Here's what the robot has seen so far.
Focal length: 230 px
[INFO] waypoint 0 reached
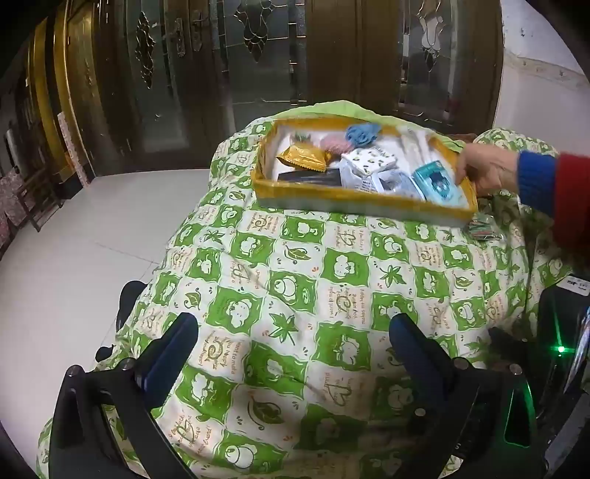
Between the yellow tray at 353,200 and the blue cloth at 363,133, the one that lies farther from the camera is the blue cloth.
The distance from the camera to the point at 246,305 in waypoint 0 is 183 mm.
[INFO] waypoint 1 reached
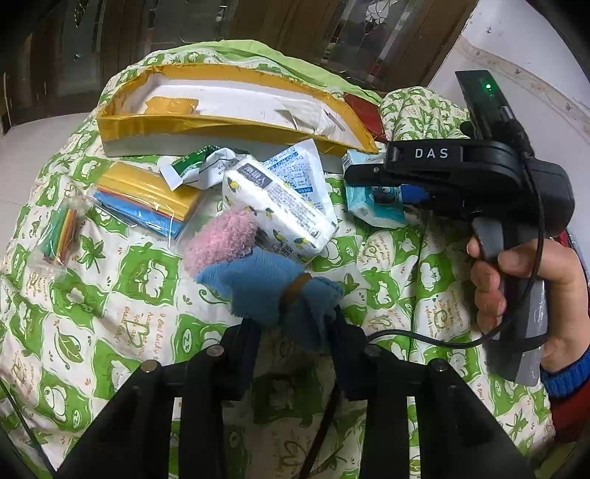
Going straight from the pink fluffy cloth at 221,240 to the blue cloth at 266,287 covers 32 mm.
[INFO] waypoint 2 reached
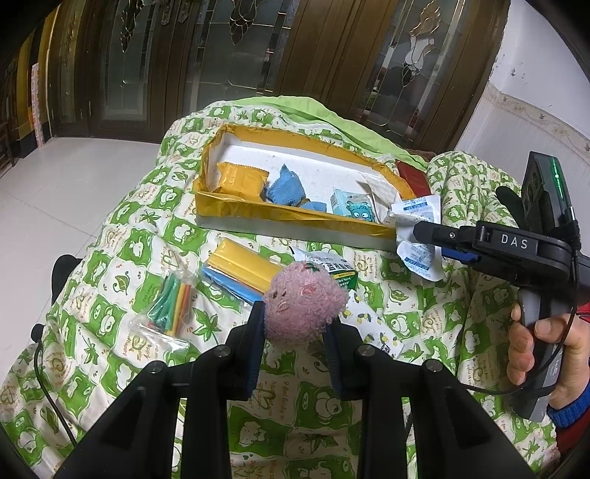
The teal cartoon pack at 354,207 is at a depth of 281 mm.
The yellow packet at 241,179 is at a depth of 232 mm.
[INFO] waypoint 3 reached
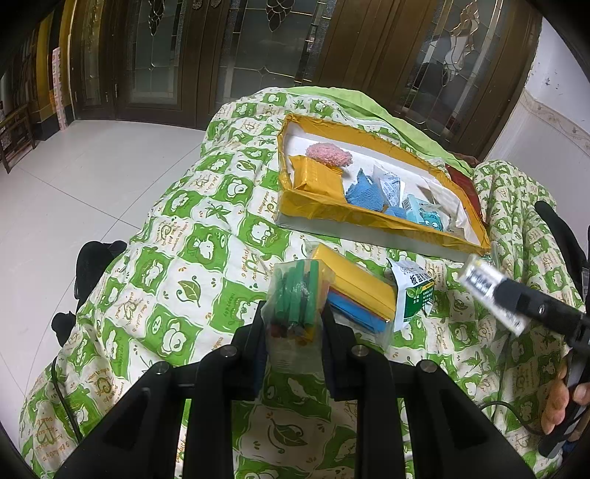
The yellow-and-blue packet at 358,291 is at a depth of 160 mm.
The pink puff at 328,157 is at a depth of 244 mm.
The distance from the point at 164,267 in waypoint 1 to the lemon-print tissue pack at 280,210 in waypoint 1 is 83 mm.
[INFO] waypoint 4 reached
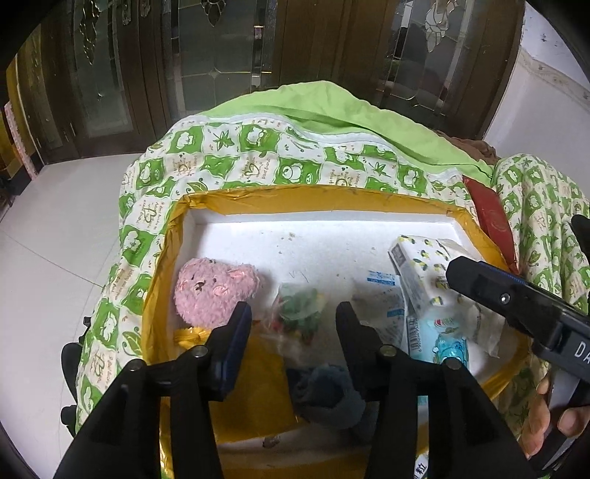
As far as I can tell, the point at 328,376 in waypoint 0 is 145 mm from the camera.
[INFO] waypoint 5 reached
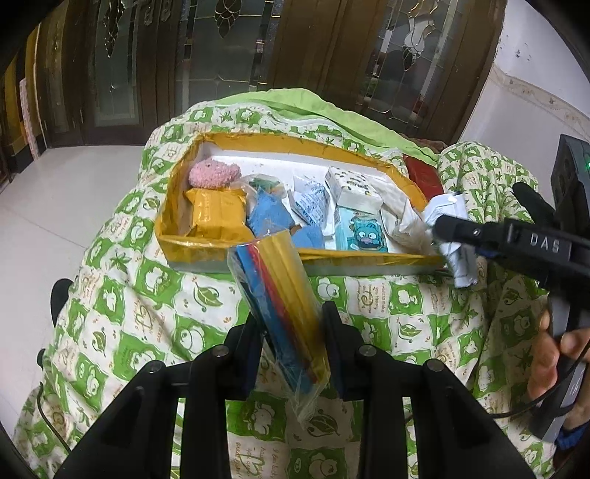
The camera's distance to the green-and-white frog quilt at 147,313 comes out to 141 mm.
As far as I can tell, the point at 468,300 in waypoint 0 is 182 mm from the camera.
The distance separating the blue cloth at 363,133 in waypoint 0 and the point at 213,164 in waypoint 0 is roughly 313 mm.
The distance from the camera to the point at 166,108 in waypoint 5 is 946 mm.
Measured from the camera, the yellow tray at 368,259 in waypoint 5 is 185 mm away.
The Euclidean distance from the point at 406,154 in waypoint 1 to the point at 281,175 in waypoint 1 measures 93 mm.
